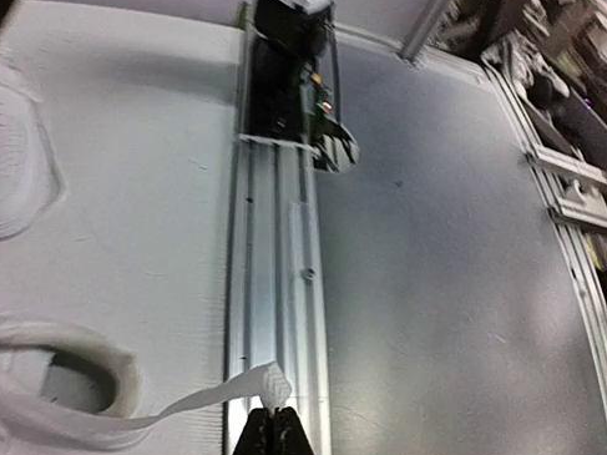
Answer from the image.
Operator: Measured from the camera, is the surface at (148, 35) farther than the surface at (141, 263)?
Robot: yes
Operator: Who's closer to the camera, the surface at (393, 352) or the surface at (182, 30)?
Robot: The surface at (393, 352) is closest.
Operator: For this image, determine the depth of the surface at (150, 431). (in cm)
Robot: I'd estimate 30.8 centimetres.
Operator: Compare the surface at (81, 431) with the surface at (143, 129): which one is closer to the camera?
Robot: The surface at (81, 431) sits closer.
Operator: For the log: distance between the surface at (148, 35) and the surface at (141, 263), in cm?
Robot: Approximately 38.6 centimetres.
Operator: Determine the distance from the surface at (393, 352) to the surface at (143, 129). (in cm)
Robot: My estimate is 37.9 centimetres.
